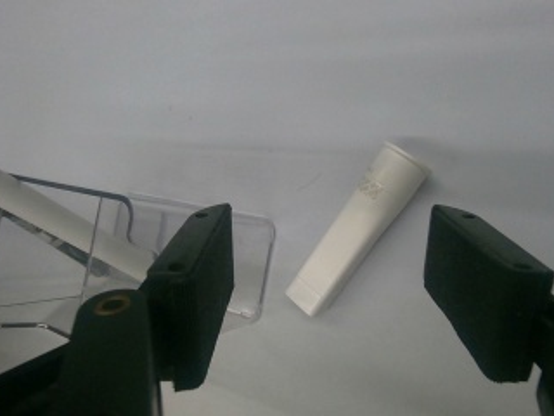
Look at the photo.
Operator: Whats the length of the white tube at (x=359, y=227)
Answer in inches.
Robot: About 3.4 in.
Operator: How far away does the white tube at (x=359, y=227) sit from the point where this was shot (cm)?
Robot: Maybe 17.1 cm.
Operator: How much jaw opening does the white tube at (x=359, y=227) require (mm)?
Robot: Close to 21 mm.
